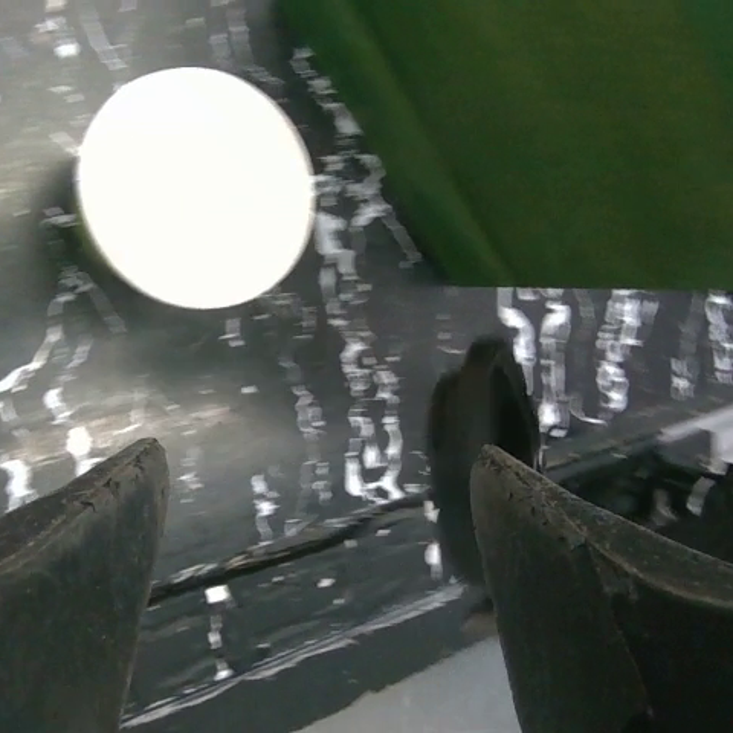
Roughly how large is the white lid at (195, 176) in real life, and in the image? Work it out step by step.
Real size: about 8.7 cm
Edges: (195, 69), (195, 307)
Size in pixels = 307 - 69 = 238 px
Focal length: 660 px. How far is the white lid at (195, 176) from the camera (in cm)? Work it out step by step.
Depth = focal length * real size / size in pixels = 660 * 8.7 / 238 = 24.1 cm
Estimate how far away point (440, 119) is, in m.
0.334
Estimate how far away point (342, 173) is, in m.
0.399
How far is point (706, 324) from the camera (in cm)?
60.2
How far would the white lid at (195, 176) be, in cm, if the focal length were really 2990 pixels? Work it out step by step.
Depth = focal length * real size / size in pixels = 2990 * 8.7 / 238 = 109.3 cm
